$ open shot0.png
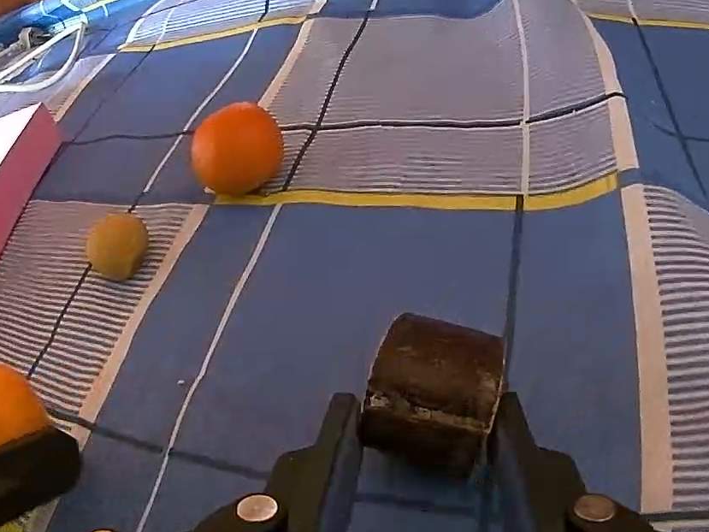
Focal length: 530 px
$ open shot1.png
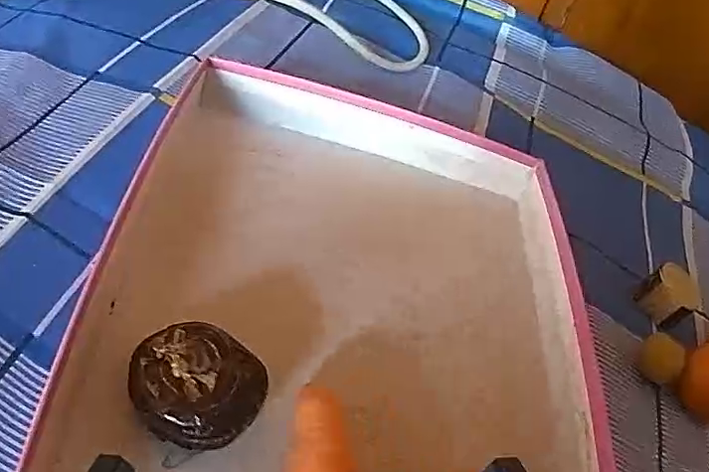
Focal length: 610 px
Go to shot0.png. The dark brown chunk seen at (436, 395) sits 11.0 cm from the camera.
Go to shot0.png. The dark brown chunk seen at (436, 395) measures 2.9 cm across.
